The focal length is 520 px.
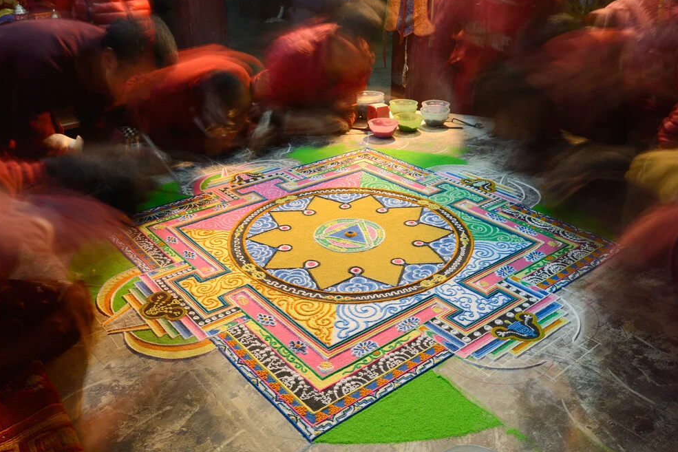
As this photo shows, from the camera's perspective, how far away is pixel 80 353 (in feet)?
7.39

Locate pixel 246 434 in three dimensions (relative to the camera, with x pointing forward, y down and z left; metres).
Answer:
(1.86, 0.74, 0.33)

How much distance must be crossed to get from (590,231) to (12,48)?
3.51 metres

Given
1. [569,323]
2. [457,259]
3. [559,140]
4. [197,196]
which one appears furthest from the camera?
[559,140]

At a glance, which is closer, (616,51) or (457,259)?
(457,259)

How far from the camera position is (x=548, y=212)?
3.44m

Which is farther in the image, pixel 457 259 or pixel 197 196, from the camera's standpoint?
pixel 197 196

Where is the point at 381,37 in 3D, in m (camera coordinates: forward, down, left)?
(5.45, -1.96, -0.44)

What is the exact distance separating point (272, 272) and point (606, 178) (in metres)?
2.53

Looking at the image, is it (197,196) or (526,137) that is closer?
(197,196)

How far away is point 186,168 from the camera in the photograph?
419 centimetres

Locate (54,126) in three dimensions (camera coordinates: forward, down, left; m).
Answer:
(3.61, -0.69, 1.96)

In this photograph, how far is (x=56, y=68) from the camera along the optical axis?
300 cm

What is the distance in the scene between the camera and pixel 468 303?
2550 mm

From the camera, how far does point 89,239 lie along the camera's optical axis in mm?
2960

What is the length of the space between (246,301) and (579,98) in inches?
124

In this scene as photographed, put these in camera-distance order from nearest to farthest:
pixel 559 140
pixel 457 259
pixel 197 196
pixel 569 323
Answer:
pixel 569 323 < pixel 457 259 < pixel 197 196 < pixel 559 140

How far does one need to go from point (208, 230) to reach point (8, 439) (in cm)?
166

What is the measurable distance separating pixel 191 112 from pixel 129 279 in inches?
78.0

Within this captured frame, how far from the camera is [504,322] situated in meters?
2.41

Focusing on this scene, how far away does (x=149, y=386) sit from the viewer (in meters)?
2.08

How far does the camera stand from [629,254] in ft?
9.44

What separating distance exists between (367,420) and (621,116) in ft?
10.7
